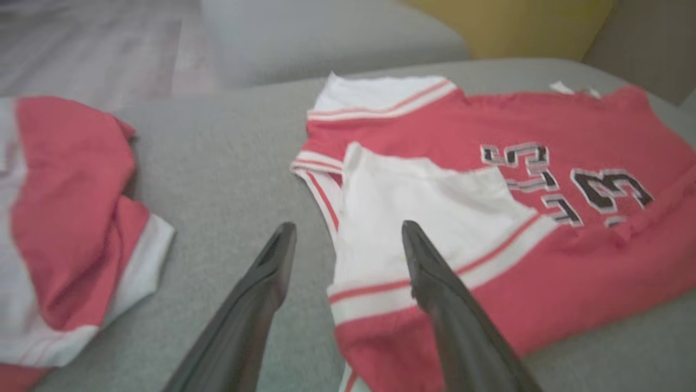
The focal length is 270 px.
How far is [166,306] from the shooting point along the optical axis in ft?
0.456

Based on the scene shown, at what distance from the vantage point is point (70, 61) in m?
1.240

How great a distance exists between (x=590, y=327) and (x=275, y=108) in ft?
0.984

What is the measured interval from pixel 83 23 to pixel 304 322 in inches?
105.34

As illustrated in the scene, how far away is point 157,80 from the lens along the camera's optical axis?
3.654 ft

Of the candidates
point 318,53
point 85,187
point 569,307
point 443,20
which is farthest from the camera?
point 443,20

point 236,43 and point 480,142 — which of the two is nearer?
point 480,142

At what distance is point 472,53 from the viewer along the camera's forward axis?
672 millimetres

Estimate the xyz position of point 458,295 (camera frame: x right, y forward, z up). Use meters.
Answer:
(0.029, 0.070, -0.023)

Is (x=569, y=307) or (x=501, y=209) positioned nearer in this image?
(x=569, y=307)

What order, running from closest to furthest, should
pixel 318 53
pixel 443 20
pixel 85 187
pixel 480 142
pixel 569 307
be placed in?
pixel 569 307, pixel 85 187, pixel 480 142, pixel 318 53, pixel 443 20

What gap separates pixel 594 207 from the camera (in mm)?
195

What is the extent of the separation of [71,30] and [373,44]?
2.220 meters

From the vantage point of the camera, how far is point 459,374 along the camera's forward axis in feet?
0.197

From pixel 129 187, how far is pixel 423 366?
0.226m

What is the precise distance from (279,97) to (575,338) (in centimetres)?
32.2

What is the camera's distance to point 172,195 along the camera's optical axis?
18.7 cm

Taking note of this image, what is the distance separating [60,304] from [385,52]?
596 mm

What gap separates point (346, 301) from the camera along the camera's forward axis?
11.7cm

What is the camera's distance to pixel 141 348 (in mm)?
126

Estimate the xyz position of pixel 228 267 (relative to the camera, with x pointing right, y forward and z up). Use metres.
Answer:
(-0.070, 0.154, -0.035)

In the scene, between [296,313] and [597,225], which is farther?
[597,225]

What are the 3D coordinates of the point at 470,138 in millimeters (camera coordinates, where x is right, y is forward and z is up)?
(106, 228, 61)
